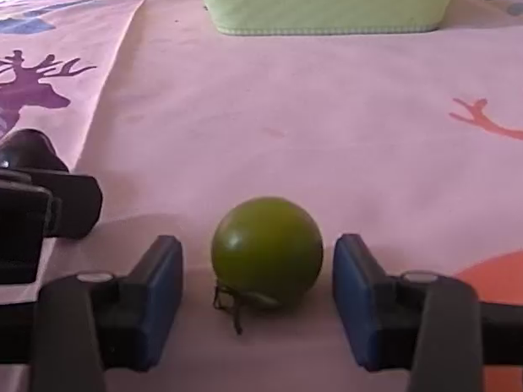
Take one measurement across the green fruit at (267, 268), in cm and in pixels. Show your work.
True size: about 2.8 cm
Opposite edges: (267, 197), (267, 309)
Apparent size = 309 - 197 = 112 px
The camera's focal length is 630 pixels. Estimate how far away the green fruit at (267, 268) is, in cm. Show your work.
Depth = focal length * true size / apparent size = 630 * 2.8 / 112 = 15.8 cm
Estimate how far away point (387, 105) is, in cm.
25.6
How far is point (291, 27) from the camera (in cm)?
35.0
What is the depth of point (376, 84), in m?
0.28
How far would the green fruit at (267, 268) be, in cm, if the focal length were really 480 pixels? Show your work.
Depth = focal length * true size / apparent size = 480 * 2.8 / 112 = 12.0 cm
